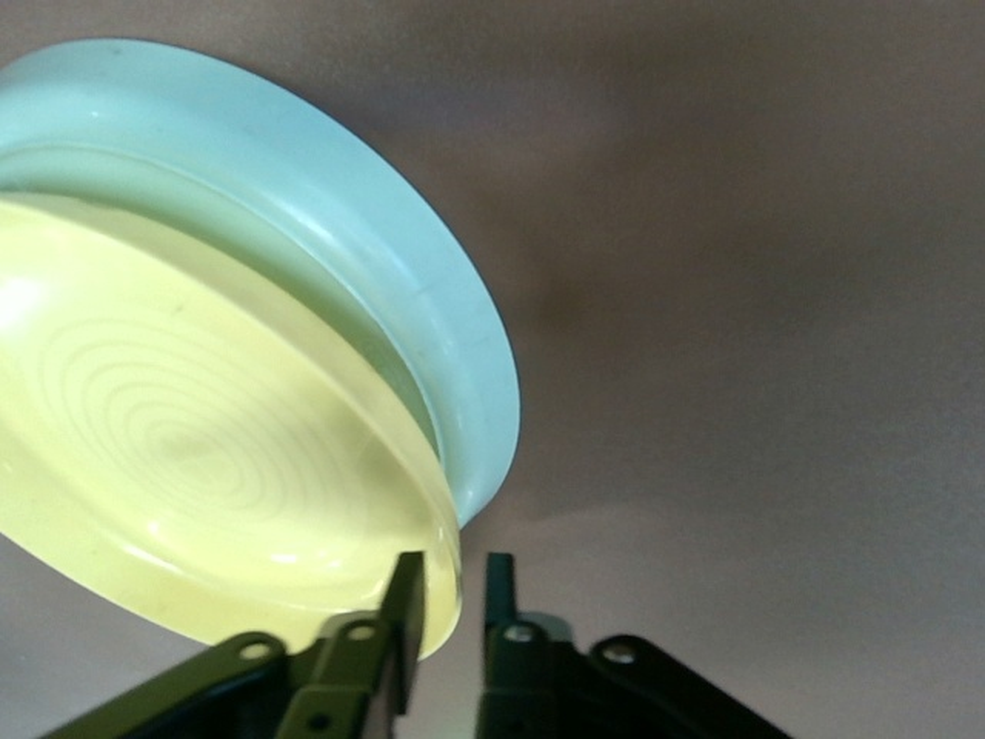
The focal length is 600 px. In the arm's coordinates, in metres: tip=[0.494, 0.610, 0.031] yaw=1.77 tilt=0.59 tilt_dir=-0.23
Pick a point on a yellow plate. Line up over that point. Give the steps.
Yellow plate: at (210, 462)
Going straight down, the gripper lands at: (458, 583)
Error right in the image: about -0.080 m
Error up in the image: about 0.018 m
Image right, in the arm's axes = (cos(yaw), sin(yaw)) = (cos(1.77), sin(1.77)) = (-0.198, 0.980)
Image up, in the arm's axes = (-sin(yaw), cos(yaw)) = (-0.980, -0.198)
Move = error right * image right + error up * image up = -0.080 * (-0.198, 0.980) + 0.018 * (-0.980, -0.198) = (-0.002, -0.082) m
Target = tip + move = (0.494, 0.610) + (-0.002, -0.082) = (0.492, 0.528) m
Distance to move = sqrt((-0.002)^2 + (-0.082)^2) = 0.082 m
Lined up before moving (within 0.02 m)? 0.082 >= 0.02, so no
